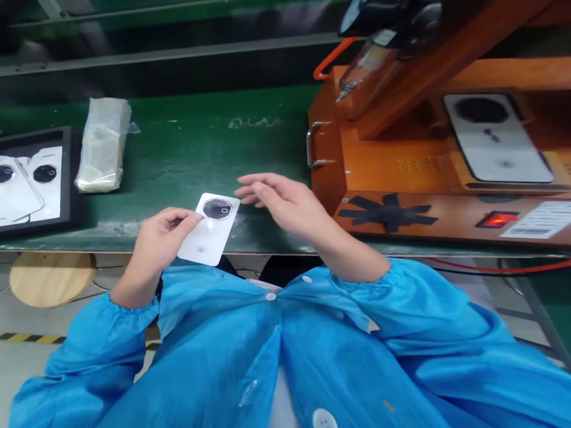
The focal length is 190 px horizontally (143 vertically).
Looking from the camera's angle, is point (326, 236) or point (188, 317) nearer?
point (326, 236)

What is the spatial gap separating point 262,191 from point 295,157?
19.3cm

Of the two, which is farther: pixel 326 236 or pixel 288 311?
pixel 288 311

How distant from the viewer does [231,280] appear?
0.394 metres

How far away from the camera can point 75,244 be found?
0.768 ft

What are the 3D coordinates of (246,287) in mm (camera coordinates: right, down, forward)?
(-72, 195, 381)

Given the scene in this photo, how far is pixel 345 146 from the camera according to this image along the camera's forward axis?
31.6 cm

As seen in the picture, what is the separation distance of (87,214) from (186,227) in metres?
0.240

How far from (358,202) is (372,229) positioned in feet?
0.210

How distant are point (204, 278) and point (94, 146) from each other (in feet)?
1.427

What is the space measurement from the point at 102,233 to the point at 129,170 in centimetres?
18.1

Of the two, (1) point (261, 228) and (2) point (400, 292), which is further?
(1) point (261, 228)

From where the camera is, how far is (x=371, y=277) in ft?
0.887

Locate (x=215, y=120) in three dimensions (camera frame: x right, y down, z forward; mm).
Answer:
(-147, -281, 408)

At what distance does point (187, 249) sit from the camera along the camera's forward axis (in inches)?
11.59

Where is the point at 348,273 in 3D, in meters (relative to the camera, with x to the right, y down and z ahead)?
(0.068, 0.095, 0.275)

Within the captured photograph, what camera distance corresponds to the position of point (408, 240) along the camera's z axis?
1.405ft

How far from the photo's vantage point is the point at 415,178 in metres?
0.323

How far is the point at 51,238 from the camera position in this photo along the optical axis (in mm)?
224

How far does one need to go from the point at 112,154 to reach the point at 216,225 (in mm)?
270

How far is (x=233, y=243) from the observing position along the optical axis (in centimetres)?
33.1
